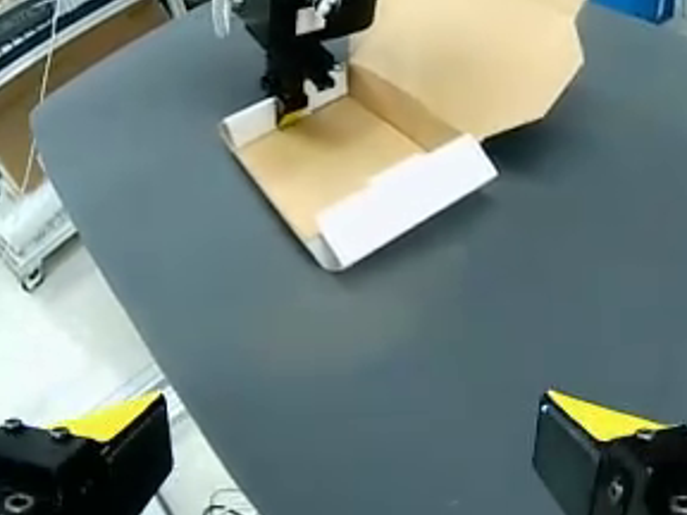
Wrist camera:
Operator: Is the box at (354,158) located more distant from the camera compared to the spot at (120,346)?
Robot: No
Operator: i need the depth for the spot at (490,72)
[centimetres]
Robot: 38.2cm
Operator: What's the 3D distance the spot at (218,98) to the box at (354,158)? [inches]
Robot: 8.8in
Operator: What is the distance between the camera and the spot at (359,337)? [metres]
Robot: 0.325m
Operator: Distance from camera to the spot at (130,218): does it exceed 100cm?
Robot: No
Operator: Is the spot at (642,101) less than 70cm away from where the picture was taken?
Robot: Yes
